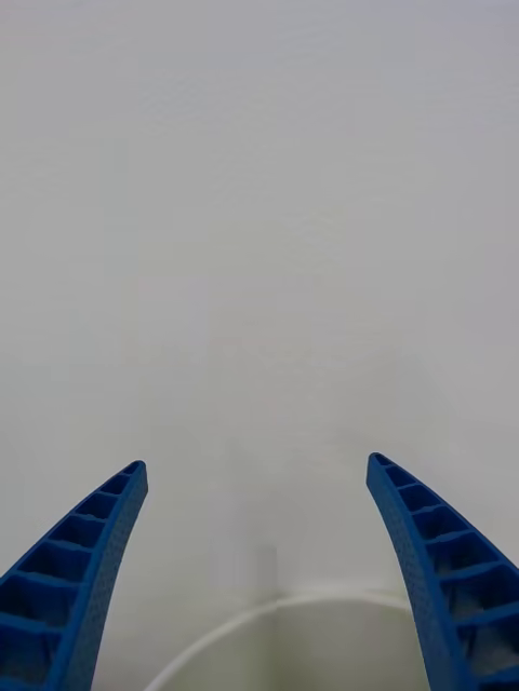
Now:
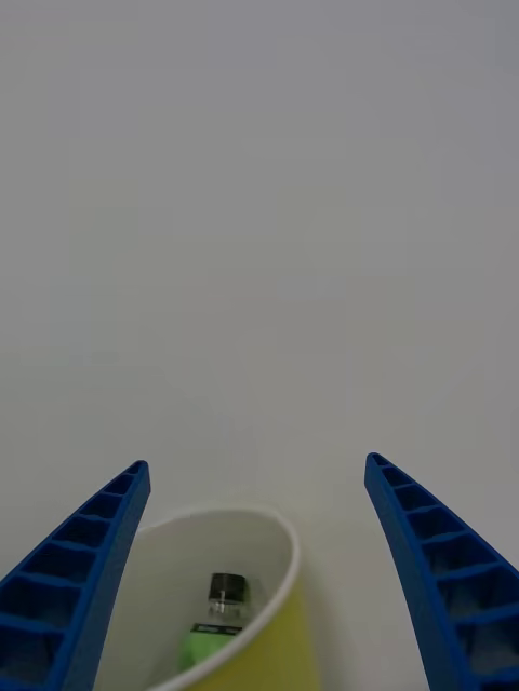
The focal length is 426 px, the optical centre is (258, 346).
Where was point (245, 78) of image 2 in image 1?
out of view
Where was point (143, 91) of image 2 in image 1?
out of view
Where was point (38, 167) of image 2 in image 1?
out of view
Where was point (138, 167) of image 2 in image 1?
out of view
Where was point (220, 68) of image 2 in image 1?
out of view
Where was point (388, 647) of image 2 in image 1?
out of view
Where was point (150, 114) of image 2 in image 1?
out of view
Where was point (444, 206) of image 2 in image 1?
out of view
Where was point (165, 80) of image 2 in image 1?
out of view
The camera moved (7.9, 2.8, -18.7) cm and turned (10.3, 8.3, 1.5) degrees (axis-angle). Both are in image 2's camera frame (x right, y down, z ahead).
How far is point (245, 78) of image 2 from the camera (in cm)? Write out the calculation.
Match in image 1: out of view, so can't triangulate
Depth by eye ≈ 36.3 cm
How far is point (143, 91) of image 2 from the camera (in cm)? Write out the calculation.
Match in image 1: out of view, so can't triangulate
Depth by eye ≈ 36.9 cm
